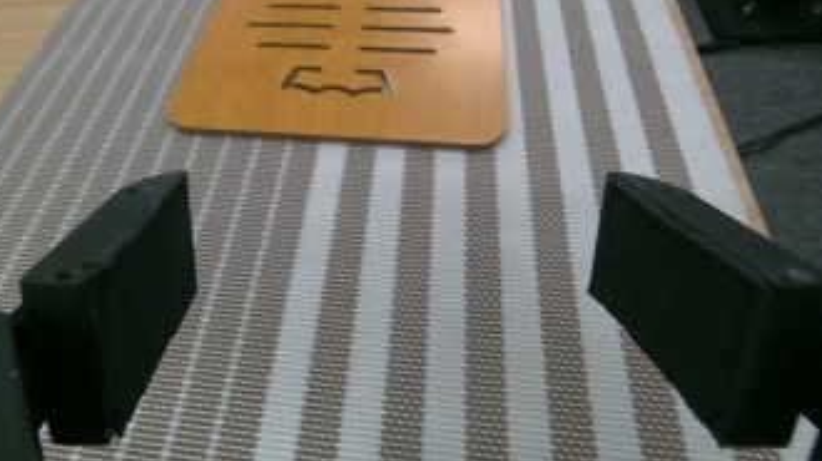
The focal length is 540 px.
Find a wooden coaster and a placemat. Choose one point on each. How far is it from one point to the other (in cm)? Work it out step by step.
Wooden coaster: pixel (349, 51), depth ≈ 24.3 cm
Placemat: pixel (397, 337), depth ≈ 16.4 cm
Offset across the image ≈ 10.5 cm
Depth offset = 24.3 - 16.4 = 7.9 cm
Straight-line distance = sqrt(offset across the image^2 + depth offset^2) = sqrt(10.5^2 + 7.9^2) = 13.1 cm
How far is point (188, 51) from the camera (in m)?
0.26
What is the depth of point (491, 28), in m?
0.25
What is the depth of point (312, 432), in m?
0.15
